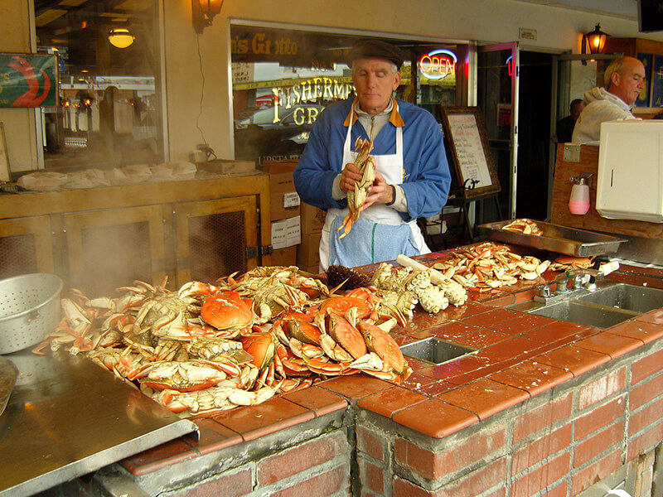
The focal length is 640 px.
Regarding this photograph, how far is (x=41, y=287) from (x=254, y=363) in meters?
0.94

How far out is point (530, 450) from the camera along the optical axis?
6.43 feet

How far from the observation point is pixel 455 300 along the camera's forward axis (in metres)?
2.71

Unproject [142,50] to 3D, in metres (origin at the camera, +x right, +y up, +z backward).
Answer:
(-1.74, 1.83, -5.84)

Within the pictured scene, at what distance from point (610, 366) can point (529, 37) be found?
852cm

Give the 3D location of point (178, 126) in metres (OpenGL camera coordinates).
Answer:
(-1.43, 1.14, -5.95)

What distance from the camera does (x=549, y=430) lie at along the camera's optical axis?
201 centimetres

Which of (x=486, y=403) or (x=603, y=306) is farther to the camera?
(x=603, y=306)

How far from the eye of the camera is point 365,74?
3693 mm

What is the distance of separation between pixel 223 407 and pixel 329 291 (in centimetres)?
100

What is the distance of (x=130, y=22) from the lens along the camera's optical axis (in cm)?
577

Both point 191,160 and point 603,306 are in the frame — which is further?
point 191,160

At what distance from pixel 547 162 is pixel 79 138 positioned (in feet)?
29.2

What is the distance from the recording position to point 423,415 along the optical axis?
1.70m

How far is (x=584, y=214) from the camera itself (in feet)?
12.8

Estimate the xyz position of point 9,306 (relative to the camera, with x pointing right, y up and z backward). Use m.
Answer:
(-1.14, -0.21, -2.25)

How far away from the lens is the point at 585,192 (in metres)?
3.82

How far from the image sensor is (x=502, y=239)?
3.76 metres

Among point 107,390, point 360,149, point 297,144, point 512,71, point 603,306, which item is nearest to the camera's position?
point 107,390

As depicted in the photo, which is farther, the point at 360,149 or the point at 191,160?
the point at 191,160

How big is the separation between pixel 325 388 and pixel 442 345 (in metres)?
0.60

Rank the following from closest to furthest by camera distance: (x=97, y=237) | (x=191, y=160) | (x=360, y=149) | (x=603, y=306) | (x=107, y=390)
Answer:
(x=107, y=390) → (x=603, y=306) → (x=360, y=149) → (x=97, y=237) → (x=191, y=160)

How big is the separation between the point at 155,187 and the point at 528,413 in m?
3.57
